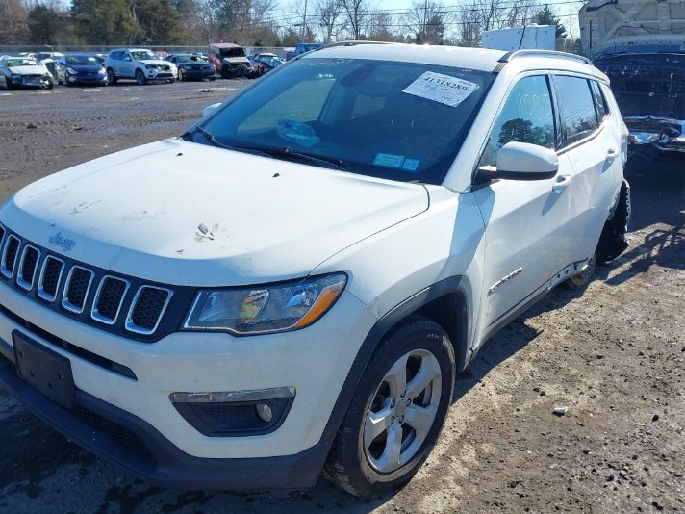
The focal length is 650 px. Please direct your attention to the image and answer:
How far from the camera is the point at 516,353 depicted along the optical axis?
4.34m

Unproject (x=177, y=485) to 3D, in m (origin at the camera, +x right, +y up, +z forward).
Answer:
(-0.59, -0.81, 2.29)

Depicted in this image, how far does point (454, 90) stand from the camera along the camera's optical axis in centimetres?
346

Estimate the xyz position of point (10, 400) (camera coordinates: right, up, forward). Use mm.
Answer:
(-1806, -782, 3490)

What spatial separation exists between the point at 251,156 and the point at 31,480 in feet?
6.11

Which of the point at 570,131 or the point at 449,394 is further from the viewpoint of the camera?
the point at 570,131

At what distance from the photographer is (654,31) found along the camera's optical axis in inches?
404

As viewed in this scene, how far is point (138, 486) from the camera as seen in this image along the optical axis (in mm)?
2893

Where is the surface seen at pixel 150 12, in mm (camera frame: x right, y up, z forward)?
(-18115, 23001, 61524)

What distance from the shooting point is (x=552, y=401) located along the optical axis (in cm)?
378

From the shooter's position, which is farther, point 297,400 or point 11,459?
point 11,459

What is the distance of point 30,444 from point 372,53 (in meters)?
2.87

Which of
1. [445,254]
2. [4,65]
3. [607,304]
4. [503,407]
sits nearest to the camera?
[445,254]

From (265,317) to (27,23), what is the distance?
67773mm

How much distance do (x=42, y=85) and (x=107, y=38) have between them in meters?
34.7

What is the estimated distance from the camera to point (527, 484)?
3051 mm

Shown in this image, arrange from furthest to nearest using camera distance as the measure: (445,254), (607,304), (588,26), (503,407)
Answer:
(588,26) > (607,304) > (503,407) > (445,254)

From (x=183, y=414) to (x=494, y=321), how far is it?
74.2 inches

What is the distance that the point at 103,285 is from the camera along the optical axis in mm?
2324

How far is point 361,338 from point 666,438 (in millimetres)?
2055

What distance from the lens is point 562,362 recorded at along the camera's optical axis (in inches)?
167

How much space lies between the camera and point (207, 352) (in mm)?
2190

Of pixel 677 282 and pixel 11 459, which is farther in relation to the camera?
pixel 677 282
